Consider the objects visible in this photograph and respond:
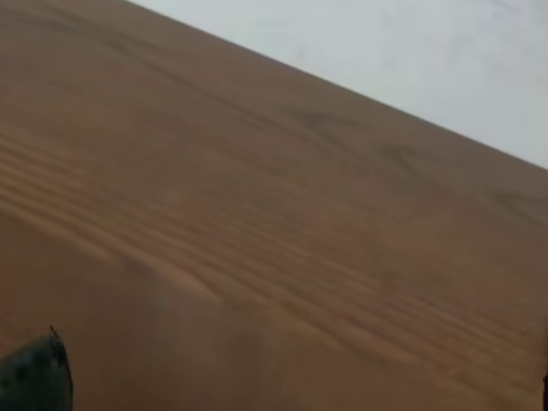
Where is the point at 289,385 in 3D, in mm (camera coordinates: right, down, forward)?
(8, 90, 298)

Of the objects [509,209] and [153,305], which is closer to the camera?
[153,305]

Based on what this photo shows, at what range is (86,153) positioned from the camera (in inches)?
15.38

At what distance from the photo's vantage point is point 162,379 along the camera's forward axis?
0.917ft

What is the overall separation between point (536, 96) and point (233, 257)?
382mm

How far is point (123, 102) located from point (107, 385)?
0.812ft

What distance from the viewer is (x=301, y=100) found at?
0.550 meters

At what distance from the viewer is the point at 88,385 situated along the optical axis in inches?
10.48

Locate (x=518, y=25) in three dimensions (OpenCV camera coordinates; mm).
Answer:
(236, -173, 531)

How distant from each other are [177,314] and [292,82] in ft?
1.065

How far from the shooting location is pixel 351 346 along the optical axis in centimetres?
33.1

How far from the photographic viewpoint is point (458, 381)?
334 mm

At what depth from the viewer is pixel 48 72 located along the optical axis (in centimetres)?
45.3

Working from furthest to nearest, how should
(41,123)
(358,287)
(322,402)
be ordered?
(41,123) → (358,287) → (322,402)

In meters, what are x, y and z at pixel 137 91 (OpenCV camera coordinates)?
(-0.110, -0.093, 0.471)

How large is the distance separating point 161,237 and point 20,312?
0.090 metres

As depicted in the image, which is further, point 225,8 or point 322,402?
point 225,8

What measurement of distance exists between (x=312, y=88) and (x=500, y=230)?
23.1cm

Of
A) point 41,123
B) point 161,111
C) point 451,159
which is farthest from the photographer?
point 451,159

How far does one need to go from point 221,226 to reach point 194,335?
8.9 centimetres

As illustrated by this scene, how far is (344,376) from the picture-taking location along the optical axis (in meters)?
0.313

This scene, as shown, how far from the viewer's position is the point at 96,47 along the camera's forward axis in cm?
50.8

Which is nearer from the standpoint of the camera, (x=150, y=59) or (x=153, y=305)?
(x=153, y=305)
